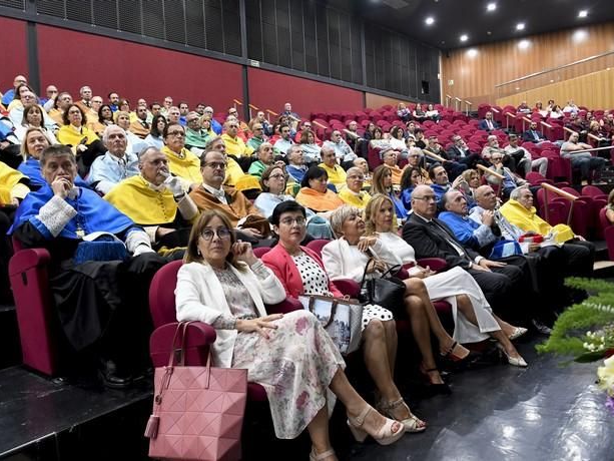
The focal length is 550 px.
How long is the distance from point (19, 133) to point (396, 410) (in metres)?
3.63

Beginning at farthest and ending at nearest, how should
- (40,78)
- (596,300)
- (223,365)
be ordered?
(40,78) > (223,365) > (596,300)

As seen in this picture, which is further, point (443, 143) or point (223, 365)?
point (443, 143)

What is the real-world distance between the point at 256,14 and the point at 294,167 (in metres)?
7.11

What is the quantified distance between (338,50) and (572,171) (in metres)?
7.18

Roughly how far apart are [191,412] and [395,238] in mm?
1810

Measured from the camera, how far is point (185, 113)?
749 centimetres

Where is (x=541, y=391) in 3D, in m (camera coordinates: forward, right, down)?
(2.41, 1.02, 0.70)

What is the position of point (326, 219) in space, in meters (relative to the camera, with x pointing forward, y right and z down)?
(3.44, 0.12, -0.07)

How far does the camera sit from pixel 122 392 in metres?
1.94

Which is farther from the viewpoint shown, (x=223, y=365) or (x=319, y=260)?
(x=319, y=260)

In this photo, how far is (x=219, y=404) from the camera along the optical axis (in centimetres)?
147

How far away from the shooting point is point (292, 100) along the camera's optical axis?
38.4 ft

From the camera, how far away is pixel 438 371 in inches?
99.1

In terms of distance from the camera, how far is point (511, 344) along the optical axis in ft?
9.35

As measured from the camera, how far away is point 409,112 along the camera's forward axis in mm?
11874

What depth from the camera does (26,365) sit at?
2.22m

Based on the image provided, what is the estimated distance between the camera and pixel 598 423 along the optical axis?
2045 mm

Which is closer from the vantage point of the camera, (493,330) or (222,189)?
(493,330)

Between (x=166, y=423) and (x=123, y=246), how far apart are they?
101cm

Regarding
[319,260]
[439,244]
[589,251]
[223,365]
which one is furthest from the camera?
[589,251]

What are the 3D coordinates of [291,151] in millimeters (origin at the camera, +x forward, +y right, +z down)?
(5045, -140, -725)

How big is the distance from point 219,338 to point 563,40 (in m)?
17.0
